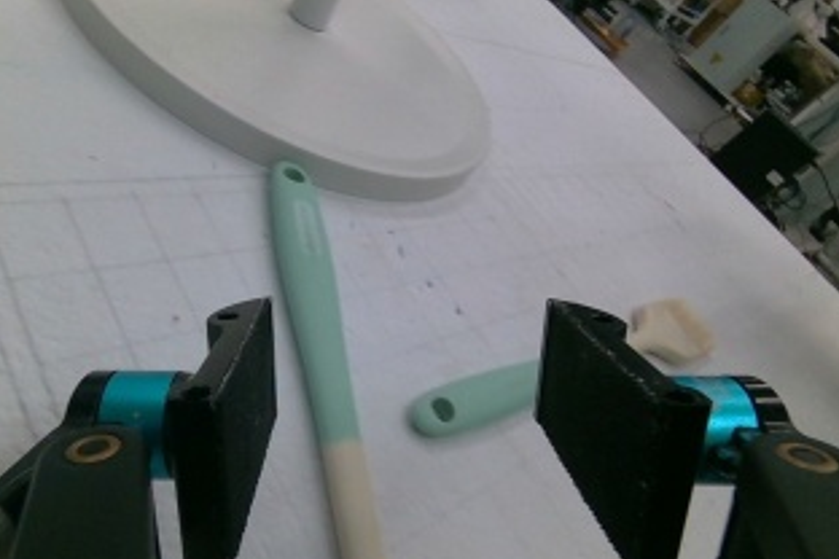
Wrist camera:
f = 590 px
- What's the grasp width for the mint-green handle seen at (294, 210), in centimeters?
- 1.5cm.
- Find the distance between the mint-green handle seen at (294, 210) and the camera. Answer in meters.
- 0.188m.
